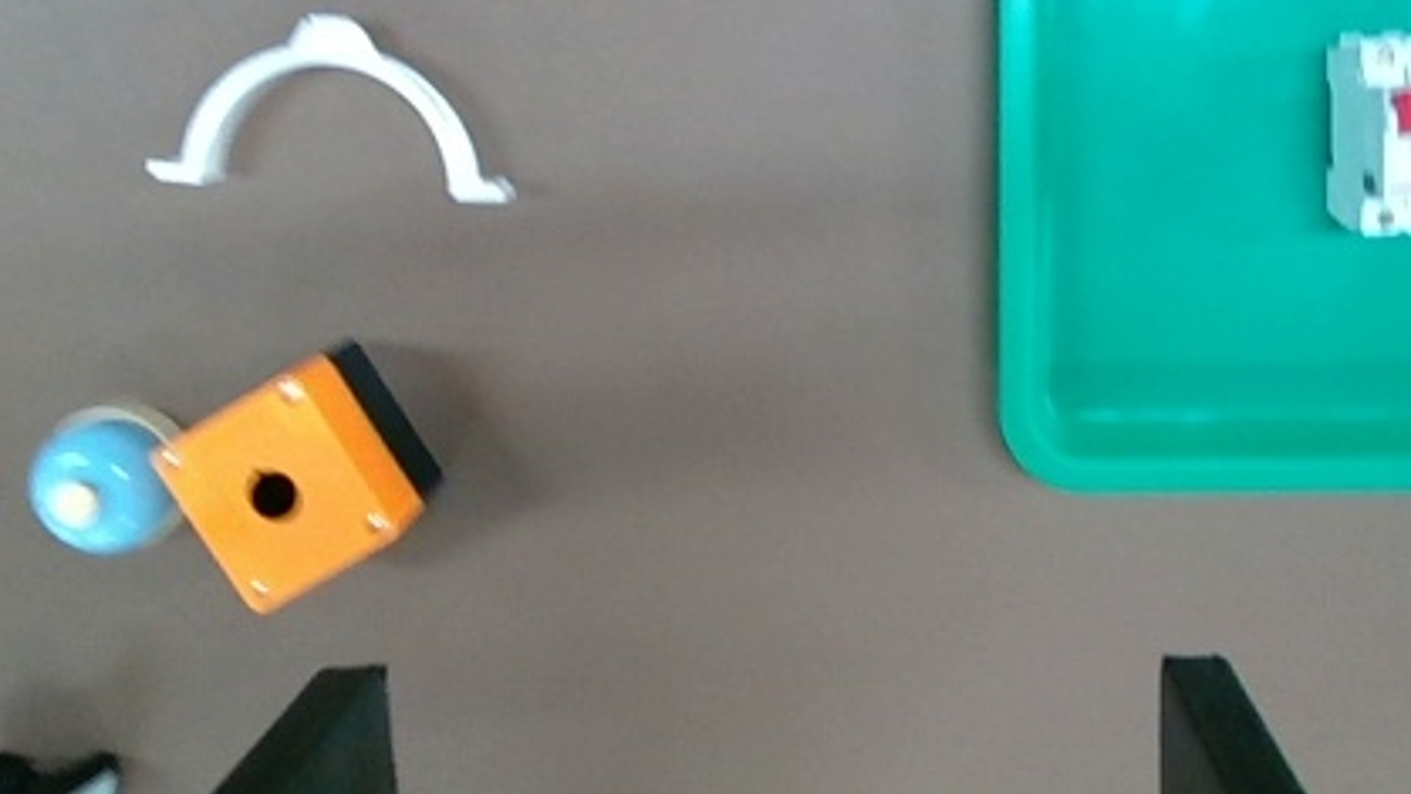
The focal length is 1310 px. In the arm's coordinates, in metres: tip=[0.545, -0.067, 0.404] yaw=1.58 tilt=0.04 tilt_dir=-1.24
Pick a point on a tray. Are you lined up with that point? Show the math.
Tray: at (1203, 336)
Where the gripper would land: (865, 224)
Gap right in the picture ~ 0.148 m
Gap up in the picture ~ -0.051 m
Picture right, in the arm's axes = (cos(yaw), sin(yaw)) = (cos(1.58), sin(1.58)) = (-0.009, 1.000)
Picture up, in the arm's axes = (-sin(yaw), cos(yaw)) = (-1.000, -0.009)
Move = gap right * picture right + gap up * picture up = 0.148 * (-0.009, 1.000) + (-0.051) * (-1.000, -0.009) = (0.050, 0.148) m
Target = tip + move = (0.545, -0.067) + (0.050, 0.148) = (0.595, 0.081) m
Distance to move = sqrt(0.050**2 + 0.148**2) = 0.156 m
Lined up (within 0.02 m)? 0.156 >= 0.02, so no
